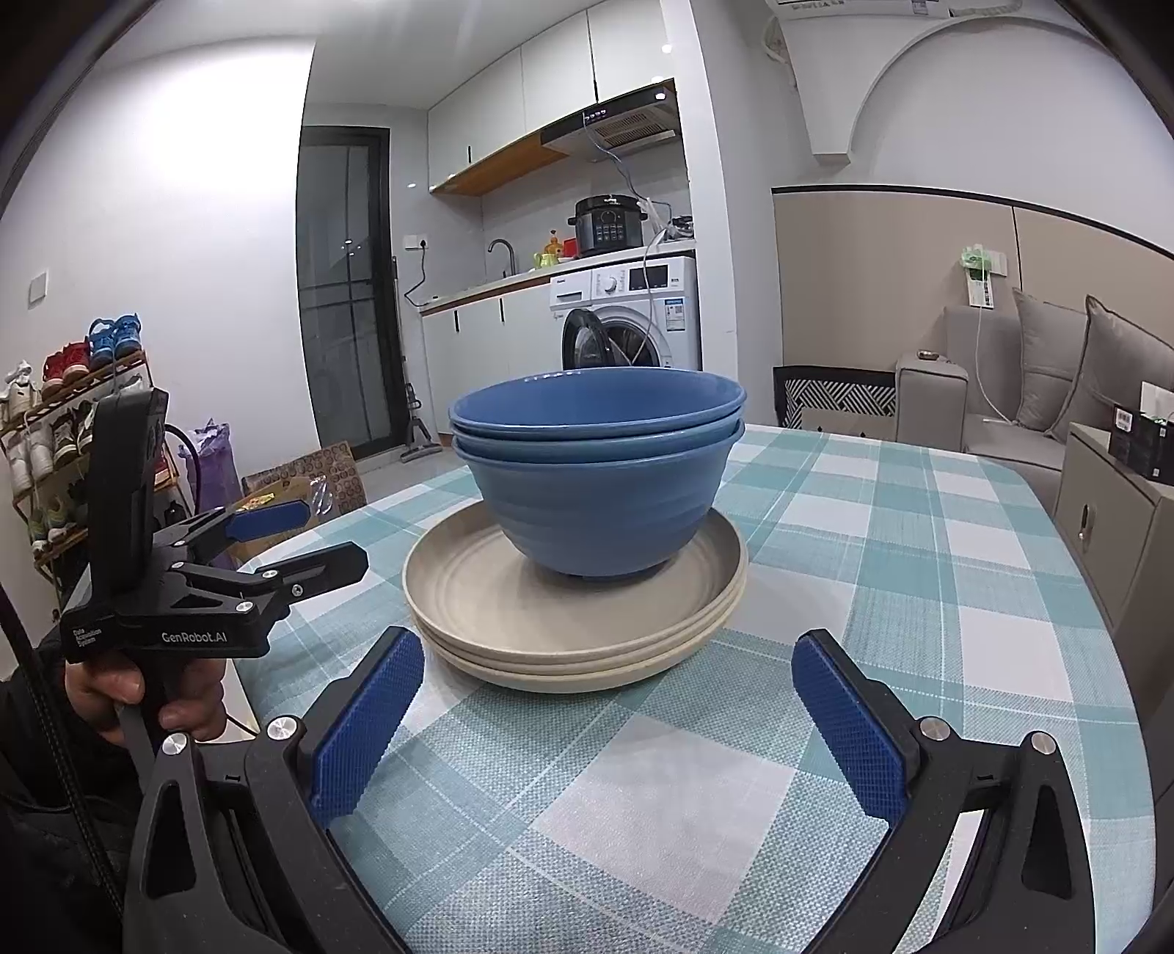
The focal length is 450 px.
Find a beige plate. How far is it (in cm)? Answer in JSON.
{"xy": [470, 588], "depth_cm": 26.1}
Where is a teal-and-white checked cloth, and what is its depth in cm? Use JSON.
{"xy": [682, 809], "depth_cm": 13.8}
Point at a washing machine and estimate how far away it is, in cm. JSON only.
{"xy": [650, 323], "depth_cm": 143.7}
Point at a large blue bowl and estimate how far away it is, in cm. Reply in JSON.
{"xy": [642, 445], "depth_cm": 18.4}
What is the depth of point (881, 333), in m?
1.44
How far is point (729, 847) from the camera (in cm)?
11.9
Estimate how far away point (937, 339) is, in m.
1.29
